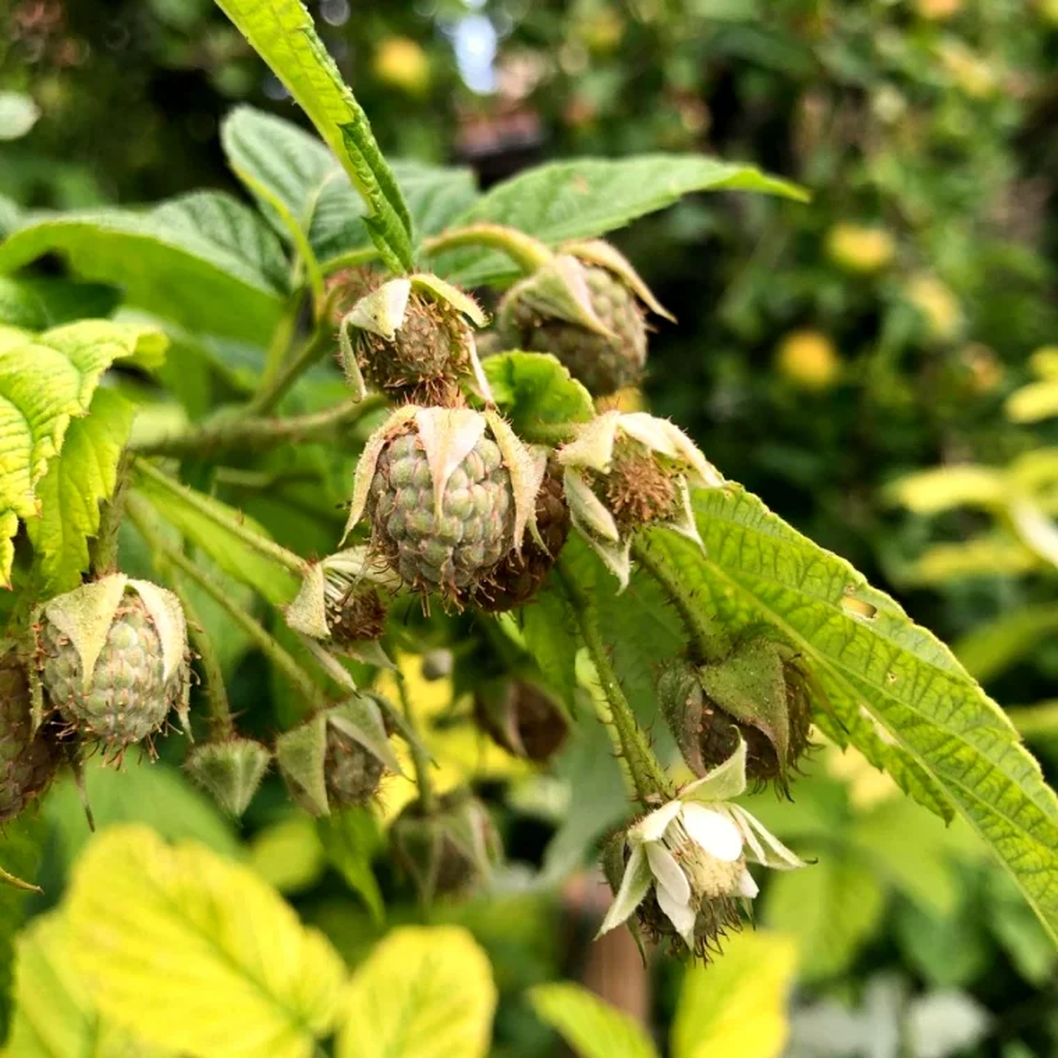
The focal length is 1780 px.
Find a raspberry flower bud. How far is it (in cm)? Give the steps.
Pixel: (693, 861)
Endpoints: (602, 933), (744, 744)
Size in pixels = sqrt((744 - 602)^2 + (933 - 744)^2) = 236 px
Physical size ≈ 2.1 cm
Distance from the camera = focal length * physical size / size in pixels = 1780 * 2.1 / 236 = 15.8 cm
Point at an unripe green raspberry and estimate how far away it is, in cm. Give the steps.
Pixel: (114, 660)
Endpoints: (110, 577), (119, 755)
Size in pixels = sqrt((119 - 110)^2 + (755 - 577)^2) = 178 px
Physical size ≈ 1.5 cm
Distance from the camera = focal length * physical size / size in pixels = 1780 * 1.5 / 178 = 15.0 cm
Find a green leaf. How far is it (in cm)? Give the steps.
Pixel: (593, 202)
Endpoints: (440, 258), (799, 188)
Size in pixels = sqrt((799 - 440)^2 + (258 - 188)^2) = 366 px
Physical size ≈ 4.3 cm
Distance from the camera = focal length * physical size / size in pixels = 1780 * 4.3 / 366 = 20.9 cm
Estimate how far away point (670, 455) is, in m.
0.157
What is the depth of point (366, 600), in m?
0.163
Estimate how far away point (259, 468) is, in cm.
21.3
